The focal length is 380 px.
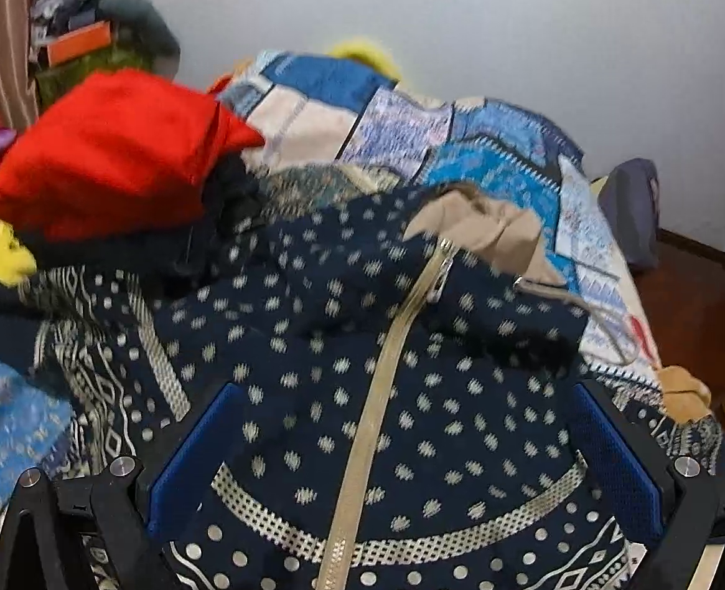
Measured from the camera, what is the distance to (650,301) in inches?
45.55

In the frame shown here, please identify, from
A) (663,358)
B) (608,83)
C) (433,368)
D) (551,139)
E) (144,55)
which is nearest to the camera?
(433,368)

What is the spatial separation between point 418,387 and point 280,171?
1.144ft

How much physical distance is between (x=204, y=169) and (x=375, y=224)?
167 mm

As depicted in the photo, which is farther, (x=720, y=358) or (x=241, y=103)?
(x=720, y=358)

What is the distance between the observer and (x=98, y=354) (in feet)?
0.802

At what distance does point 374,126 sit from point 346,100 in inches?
2.92

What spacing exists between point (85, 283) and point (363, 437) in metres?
0.281

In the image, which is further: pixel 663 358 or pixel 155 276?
pixel 663 358

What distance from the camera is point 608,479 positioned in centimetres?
7.6

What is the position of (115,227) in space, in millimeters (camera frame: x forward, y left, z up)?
(286, 221, 56)

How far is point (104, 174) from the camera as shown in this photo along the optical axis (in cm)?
23.8

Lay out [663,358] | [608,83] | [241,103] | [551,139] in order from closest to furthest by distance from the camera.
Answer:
[241,103] < [551,139] < [663,358] < [608,83]

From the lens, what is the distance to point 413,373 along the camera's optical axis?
10.90 inches

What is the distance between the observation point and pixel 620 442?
0.243ft

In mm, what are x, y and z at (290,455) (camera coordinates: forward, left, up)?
(216, 45, -97)

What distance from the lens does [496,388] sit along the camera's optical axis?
0.918 feet

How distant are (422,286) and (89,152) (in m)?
0.292

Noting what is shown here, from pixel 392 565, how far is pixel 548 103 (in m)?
1.543

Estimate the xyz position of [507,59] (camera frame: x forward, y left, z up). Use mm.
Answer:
(1151, -518, 870)

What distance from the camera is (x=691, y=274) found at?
1.317 m

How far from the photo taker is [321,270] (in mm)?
289

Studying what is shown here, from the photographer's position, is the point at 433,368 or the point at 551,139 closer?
the point at 433,368
